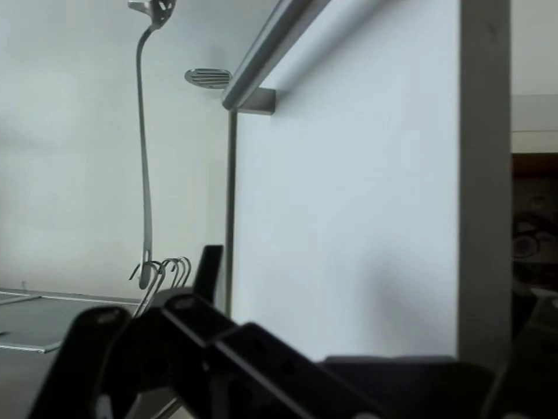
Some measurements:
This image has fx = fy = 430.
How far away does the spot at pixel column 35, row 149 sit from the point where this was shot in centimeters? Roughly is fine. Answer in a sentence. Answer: Along the camera's viewing axis, the spot at pixel column 35, row 149 is 79 cm out.
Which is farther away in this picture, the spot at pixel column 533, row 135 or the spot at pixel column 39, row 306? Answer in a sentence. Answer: Looking at the spot at pixel column 533, row 135 and the spot at pixel column 39, row 306, the one further back is the spot at pixel column 39, row 306.
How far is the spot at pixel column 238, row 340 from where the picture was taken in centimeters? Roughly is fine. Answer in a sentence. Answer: The z-distance from the camera to the spot at pixel column 238, row 340 is 9 cm.
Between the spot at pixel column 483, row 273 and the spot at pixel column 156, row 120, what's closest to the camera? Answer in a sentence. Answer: Of the spot at pixel column 483, row 273 and the spot at pixel column 156, row 120, the one in front from the camera's view is the spot at pixel column 483, row 273.
